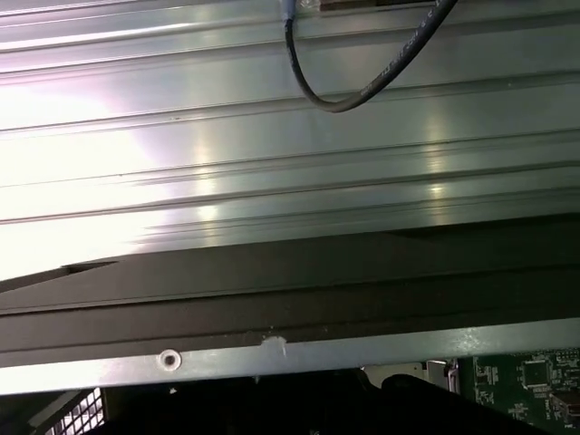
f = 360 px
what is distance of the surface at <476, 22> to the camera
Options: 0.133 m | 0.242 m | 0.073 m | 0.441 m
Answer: 0.242 m
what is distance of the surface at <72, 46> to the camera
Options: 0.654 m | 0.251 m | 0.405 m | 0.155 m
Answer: 0.251 m
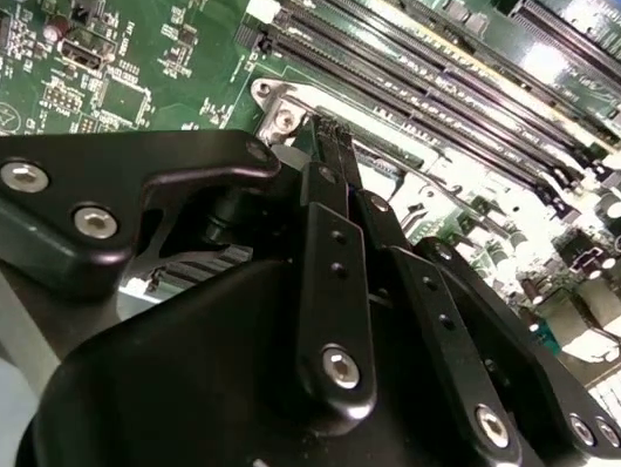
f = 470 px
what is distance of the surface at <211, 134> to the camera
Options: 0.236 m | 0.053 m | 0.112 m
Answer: 0.112 m
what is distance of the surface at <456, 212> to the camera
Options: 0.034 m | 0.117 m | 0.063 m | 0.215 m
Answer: 0.215 m
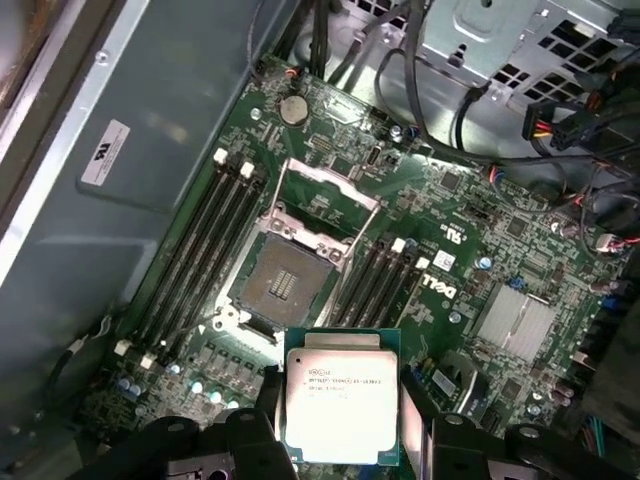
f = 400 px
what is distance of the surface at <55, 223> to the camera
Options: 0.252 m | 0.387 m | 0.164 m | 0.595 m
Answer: 0.164 m
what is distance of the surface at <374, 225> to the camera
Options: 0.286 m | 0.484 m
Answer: 0.286 m
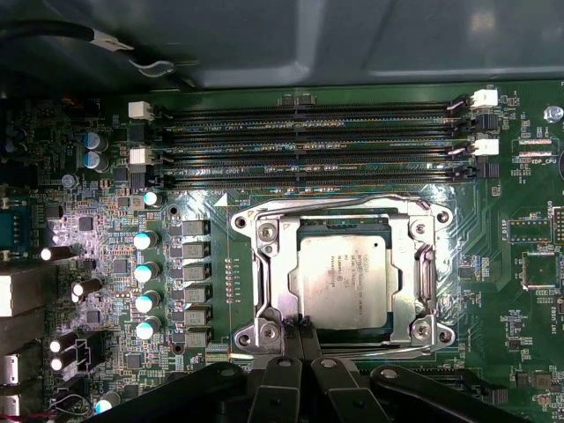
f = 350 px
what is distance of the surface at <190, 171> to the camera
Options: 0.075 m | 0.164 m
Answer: 0.164 m
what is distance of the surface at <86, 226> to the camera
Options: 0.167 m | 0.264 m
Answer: 0.167 m
